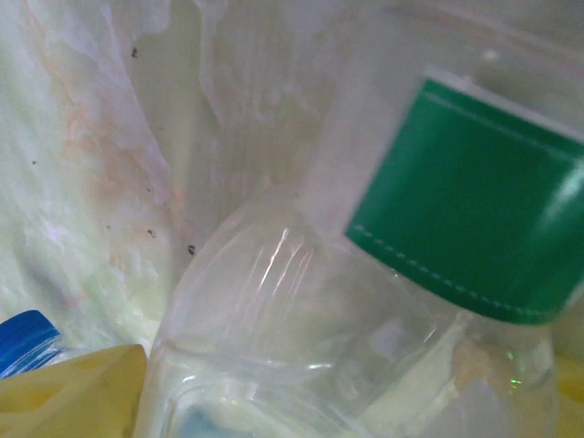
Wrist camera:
Let me know the depth of the spot at pixel [319, 286]. (in cm)

About 9.9 cm

Estimate how far from the lens the spot at pixel [261, 305] is. (in cm)

About 11.1 cm

Does the camera see the spot at pixel [56, 108] at a greater distance than the spot at pixel [480, 342]? Answer yes or no.

Yes

